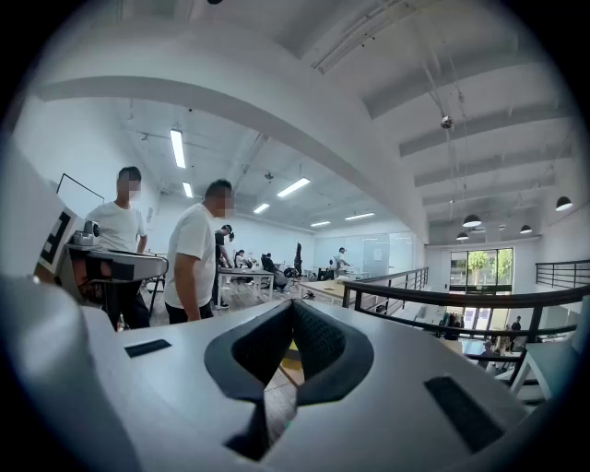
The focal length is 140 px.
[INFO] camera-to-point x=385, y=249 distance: 4.80 meters
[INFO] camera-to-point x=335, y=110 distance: 1.27 meters
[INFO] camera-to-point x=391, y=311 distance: 2.06 meters
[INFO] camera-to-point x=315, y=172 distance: 3.89 meters
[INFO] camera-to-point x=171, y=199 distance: 4.59 meters
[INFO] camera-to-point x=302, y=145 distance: 1.10 meters
